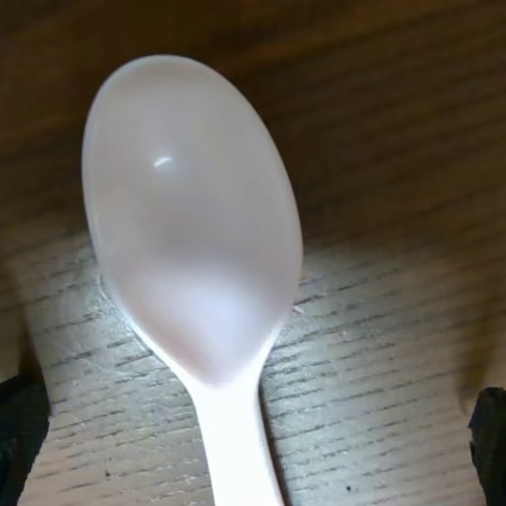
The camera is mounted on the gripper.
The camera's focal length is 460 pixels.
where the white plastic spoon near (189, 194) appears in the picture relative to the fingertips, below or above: Above.
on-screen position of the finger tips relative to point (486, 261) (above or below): Below.
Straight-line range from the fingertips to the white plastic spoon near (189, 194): 5.0 cm.
